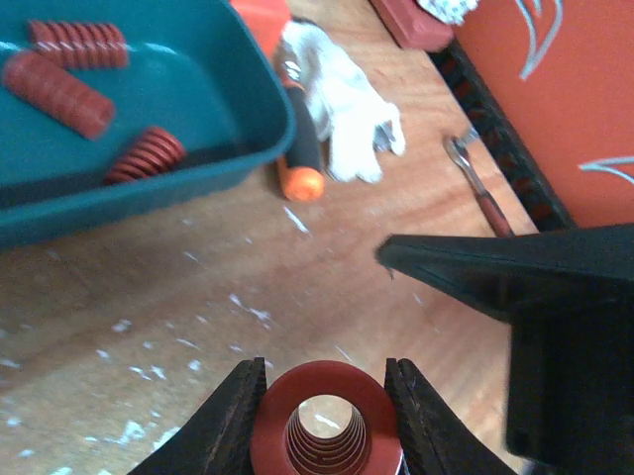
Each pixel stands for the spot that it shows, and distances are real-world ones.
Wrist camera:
Distance (pixel [504, 387], pixel [238, 79]) = 382 millimeters.
Distance (pixel [62, 258], pixel [78, 264]) = 9 millimeters.
Distance (pixel [424, 117], pixel [231, 352]) = 402 millimeters.
measured depth of pixel [231, 352] = 256 millimeters.
pixel [556, 286] distance to camera = 119 millimeters.
